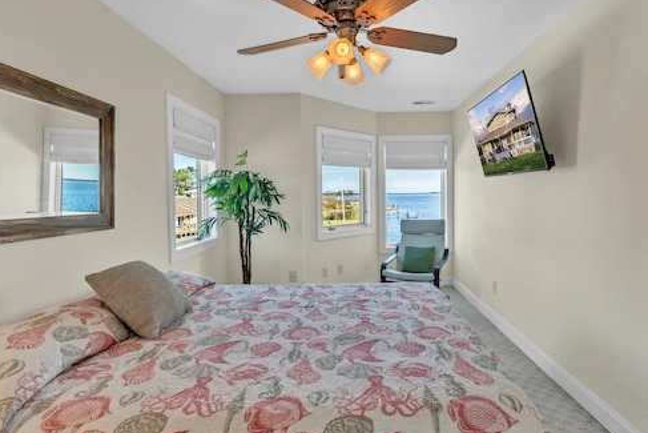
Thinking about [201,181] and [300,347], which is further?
[201,181]

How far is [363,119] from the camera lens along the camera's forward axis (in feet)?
15.6

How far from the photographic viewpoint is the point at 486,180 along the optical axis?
3.72 meters

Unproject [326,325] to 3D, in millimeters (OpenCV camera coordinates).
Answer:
(24, 558, 1892)

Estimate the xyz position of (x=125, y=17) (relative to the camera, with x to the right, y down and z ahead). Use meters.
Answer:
(-1.31, -1.33, 2.41)

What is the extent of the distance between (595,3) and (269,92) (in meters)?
3.15

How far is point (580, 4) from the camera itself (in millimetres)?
2020

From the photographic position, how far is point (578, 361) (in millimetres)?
2231

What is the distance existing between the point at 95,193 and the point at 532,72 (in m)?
3.21

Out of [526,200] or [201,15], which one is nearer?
[201,15]

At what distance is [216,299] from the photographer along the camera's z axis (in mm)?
2398

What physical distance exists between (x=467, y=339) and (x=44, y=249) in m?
2.10

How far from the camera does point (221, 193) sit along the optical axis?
3.54m

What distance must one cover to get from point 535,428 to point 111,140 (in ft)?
8.44

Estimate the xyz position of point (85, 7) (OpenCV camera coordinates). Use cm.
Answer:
(-136, -121, 210)

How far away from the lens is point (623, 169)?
1.78m

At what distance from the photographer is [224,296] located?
96.6 inches

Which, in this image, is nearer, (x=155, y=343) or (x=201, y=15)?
(x=155, y=343)

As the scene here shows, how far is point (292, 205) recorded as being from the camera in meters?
4.22

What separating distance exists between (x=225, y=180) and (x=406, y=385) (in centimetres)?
283

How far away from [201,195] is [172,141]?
0.87 meters

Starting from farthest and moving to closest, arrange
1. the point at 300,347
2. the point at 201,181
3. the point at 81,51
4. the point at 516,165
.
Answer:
the point at 201,181
the point at 516,165
the point at 81,51
the point at 300,347

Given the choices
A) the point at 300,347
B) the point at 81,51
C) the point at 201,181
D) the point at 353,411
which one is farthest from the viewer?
the point at 201,181
